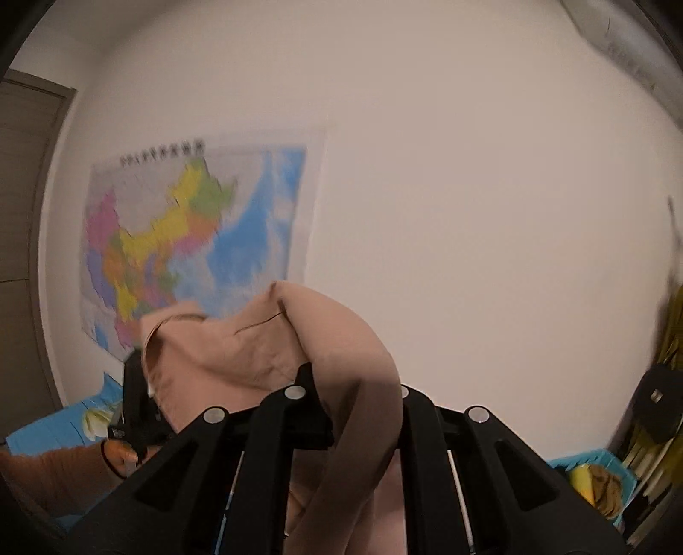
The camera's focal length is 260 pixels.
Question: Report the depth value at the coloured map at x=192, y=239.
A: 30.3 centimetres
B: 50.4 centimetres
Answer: B

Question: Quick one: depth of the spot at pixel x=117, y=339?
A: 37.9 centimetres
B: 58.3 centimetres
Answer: B

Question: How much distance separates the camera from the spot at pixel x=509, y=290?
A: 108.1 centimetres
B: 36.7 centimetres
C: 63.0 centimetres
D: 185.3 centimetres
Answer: B

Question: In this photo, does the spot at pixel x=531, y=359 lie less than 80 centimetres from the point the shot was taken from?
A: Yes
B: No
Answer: A

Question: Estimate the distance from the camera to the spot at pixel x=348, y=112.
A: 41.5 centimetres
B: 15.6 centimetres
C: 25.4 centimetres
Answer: A

